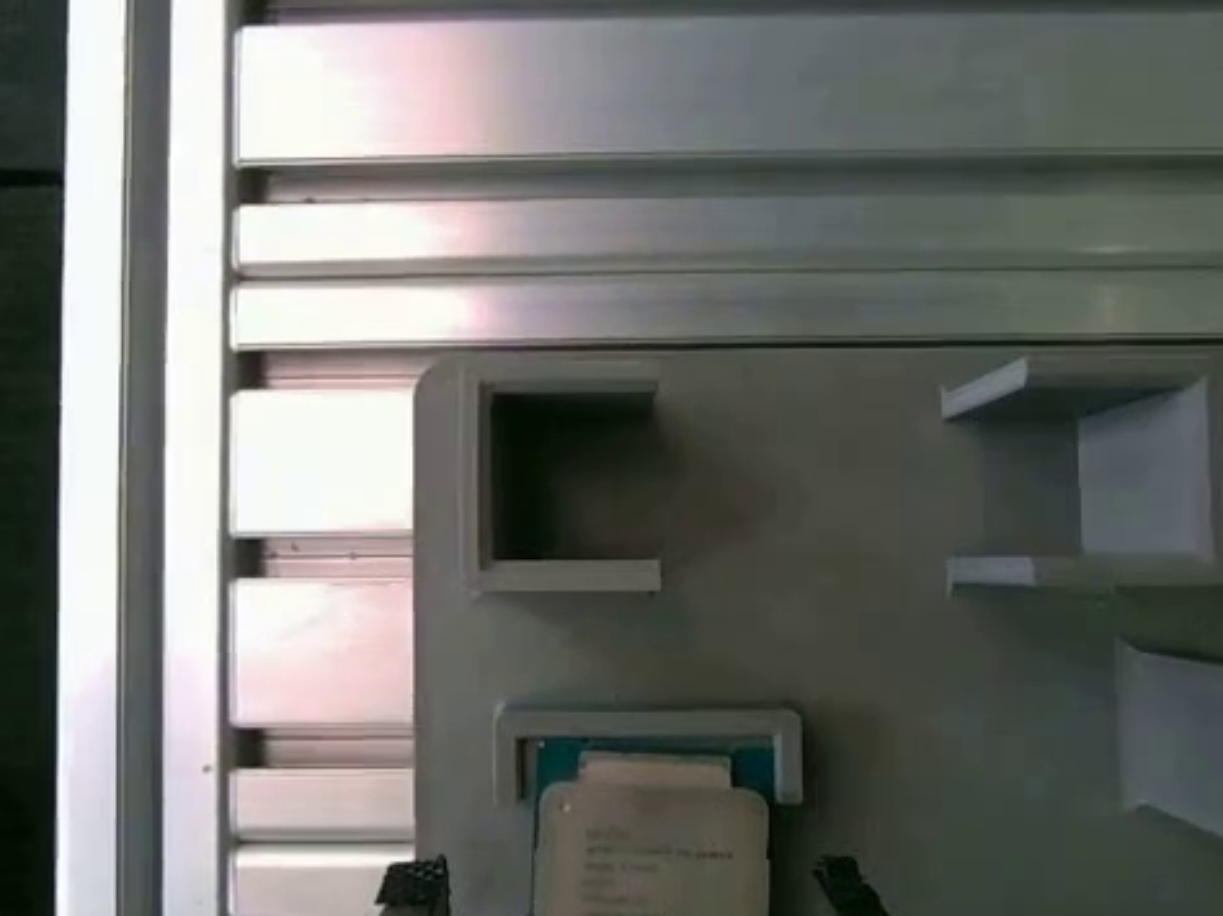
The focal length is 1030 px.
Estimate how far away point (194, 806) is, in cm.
21.3
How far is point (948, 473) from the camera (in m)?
0.207
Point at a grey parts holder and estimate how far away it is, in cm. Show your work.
Position in the image: (1128, 429)
Edges: (1081, 361), (1089, 590)
Span in pixels = √((1089 − 1081)² + (590 − 361)²) = 229 px
Real span ≈ 3.8 cm
Depth = focal length × real span ÷ span in pixels = 1030 × 3.8 ÷ 229 = 17.1 cm
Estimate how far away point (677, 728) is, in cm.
19.3
